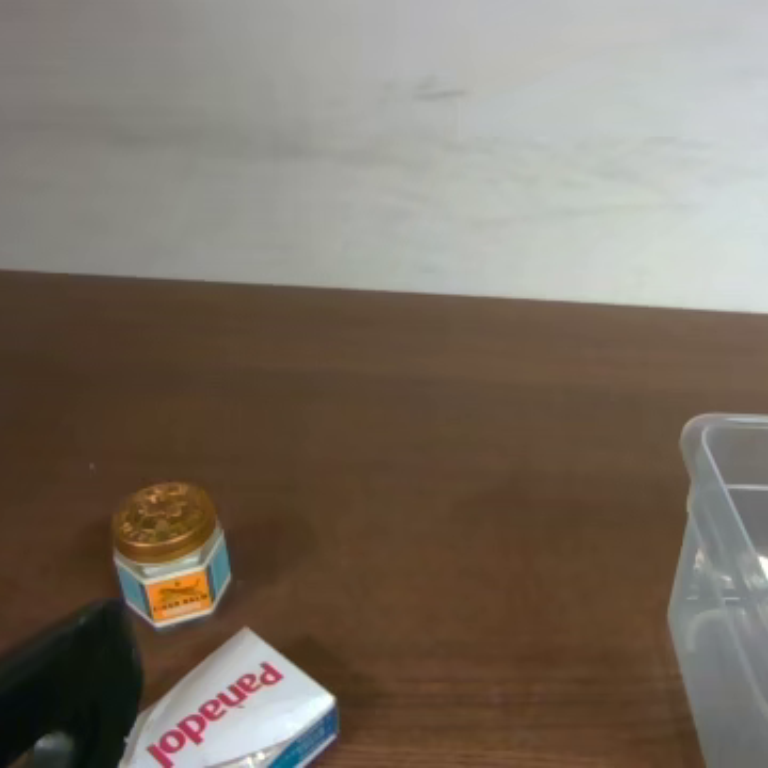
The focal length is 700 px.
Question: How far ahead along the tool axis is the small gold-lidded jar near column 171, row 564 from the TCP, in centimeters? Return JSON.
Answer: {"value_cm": 14.2}

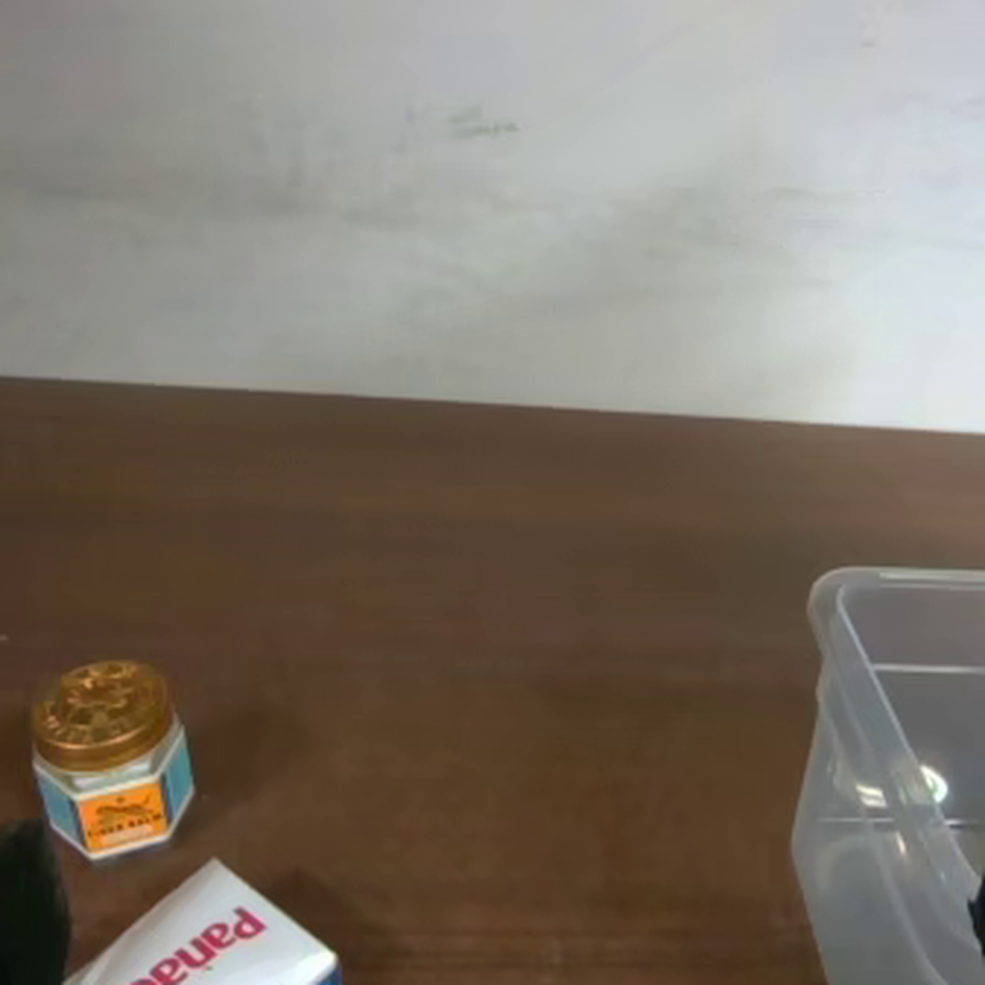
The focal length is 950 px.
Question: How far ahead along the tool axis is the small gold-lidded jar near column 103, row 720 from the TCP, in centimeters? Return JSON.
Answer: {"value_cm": 15.1}

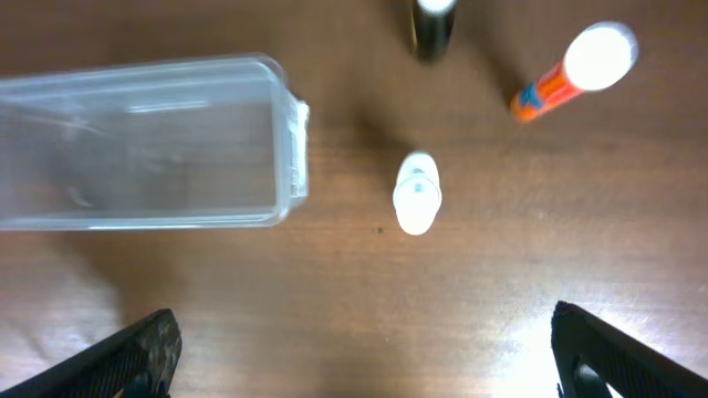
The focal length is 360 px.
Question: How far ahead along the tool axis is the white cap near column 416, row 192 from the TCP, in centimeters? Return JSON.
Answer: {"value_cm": 13.3}

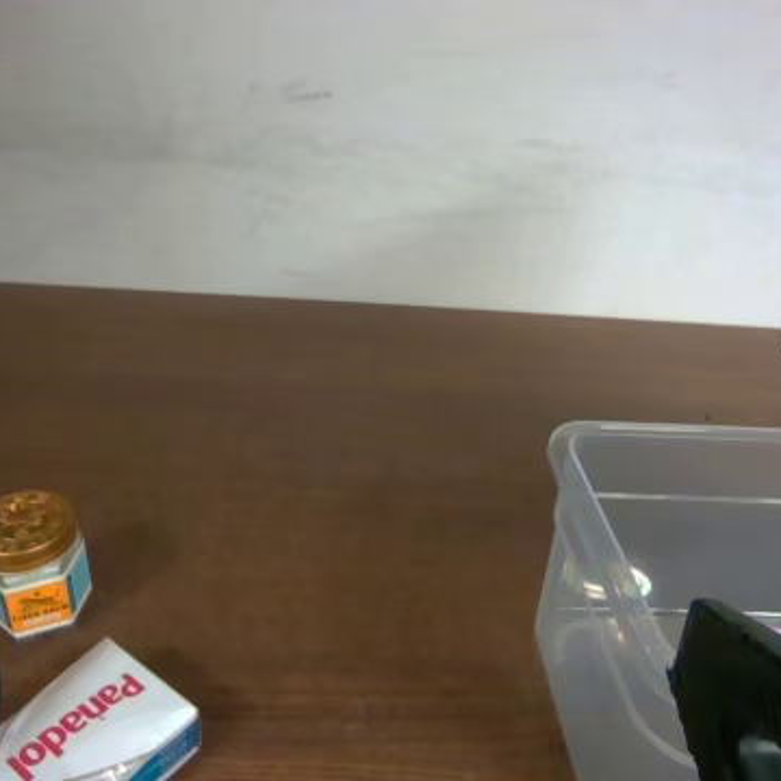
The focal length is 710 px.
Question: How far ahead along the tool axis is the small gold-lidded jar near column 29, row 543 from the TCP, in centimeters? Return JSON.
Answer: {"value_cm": 14.8}

